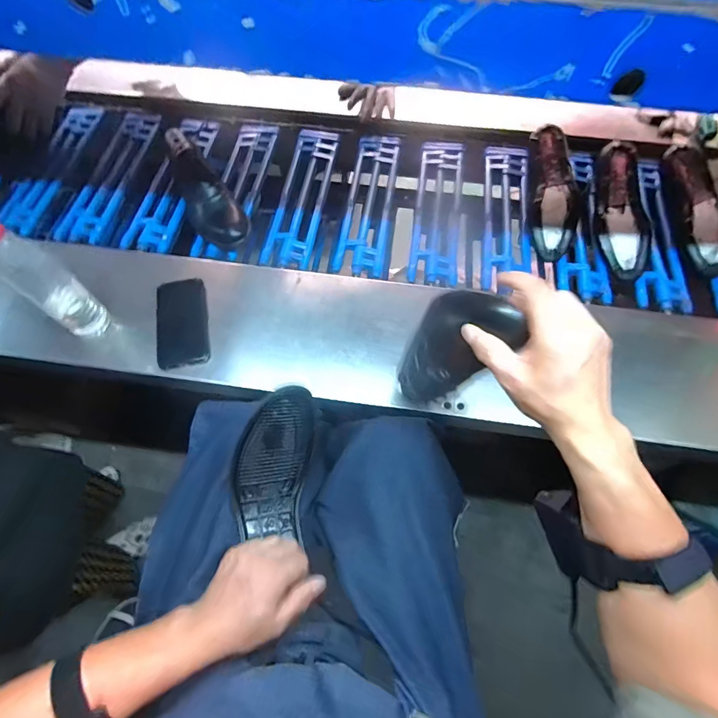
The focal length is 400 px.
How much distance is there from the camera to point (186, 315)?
0.676 m

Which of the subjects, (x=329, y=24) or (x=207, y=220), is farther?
(x=207, y=220)

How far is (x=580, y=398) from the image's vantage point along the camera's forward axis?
0.295m

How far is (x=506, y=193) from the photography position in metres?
0.881

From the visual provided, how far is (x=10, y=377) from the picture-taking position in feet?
3.775

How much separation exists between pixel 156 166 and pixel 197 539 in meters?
0.815

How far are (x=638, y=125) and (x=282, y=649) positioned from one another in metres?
1.264

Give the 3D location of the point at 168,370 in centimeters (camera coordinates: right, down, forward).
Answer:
(-30.1, 1.8, 62.8)

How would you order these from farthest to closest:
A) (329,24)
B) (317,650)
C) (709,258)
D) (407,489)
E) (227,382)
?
(709,258) > (227,382) > (407,489) > (317,650) > (329,24)

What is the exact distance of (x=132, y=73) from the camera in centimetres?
123.0

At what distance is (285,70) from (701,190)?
85.1cm

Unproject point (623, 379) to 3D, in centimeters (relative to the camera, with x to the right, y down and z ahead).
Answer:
(45.4, 3.5, 68.2)

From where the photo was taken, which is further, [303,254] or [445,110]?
[445,110]

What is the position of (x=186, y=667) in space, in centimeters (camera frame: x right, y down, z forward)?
(-15.5, 27.8, 35.9)

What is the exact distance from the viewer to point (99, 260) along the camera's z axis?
2.405ft

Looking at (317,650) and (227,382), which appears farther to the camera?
(227,382)

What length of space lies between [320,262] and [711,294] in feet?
2.784

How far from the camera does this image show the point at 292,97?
152.9 cm

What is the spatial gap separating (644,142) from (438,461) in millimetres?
995

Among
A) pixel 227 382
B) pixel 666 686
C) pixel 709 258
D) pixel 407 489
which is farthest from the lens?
pixel 709 258

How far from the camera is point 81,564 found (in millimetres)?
931

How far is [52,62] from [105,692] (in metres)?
1.142

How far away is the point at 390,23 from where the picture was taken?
350mm
